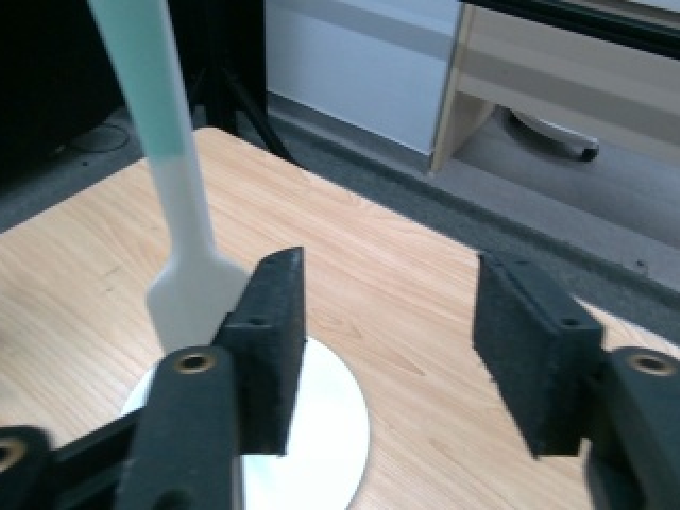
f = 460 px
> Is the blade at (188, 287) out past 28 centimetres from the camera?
nope
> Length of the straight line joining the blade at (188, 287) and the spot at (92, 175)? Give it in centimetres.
169.9 centimetres
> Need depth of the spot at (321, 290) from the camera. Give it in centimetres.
50.5 centimetres
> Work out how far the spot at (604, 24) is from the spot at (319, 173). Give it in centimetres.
101.6 centimetres
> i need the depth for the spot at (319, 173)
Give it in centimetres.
167.3 centimetres
